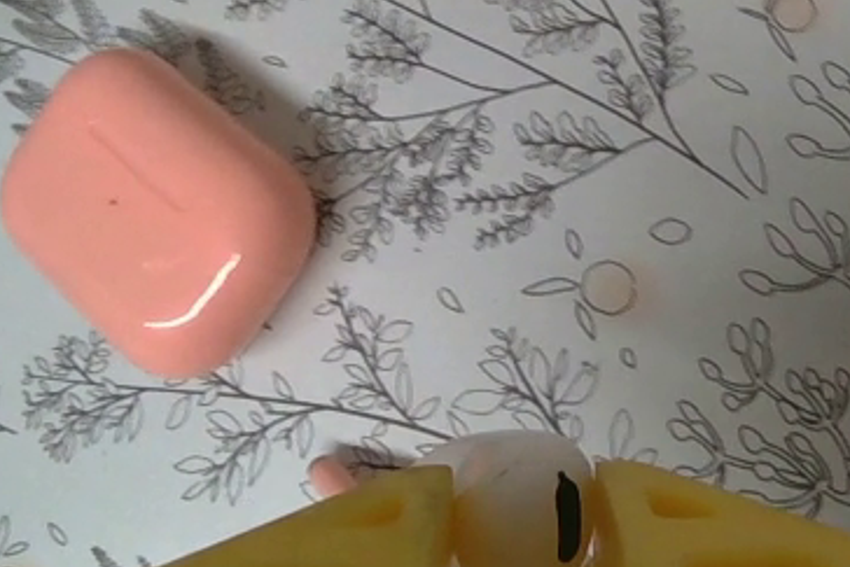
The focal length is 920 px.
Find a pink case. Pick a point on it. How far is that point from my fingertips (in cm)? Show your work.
Where the fingertips would meet: at (525, 505), depth ~ 9.3 cm
Pink case: at (166, 218), depth ~ 15.3 cm
Ahead = object depth - fingertip depth = 15.3 - 9.3 = 6.0 cm
Right of the fingertips ~ -5.9 cm
Down from the fingertips ~ -2.5 cm
Total distance = sqrt(ahead**2 + right**2 + down**2) = sqrt(6.0**2 + (-5.9)**2 + (-2.5)**2) = 8.8 cm
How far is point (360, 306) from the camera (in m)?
0.16
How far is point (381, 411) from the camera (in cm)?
15.9
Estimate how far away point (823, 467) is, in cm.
13.8
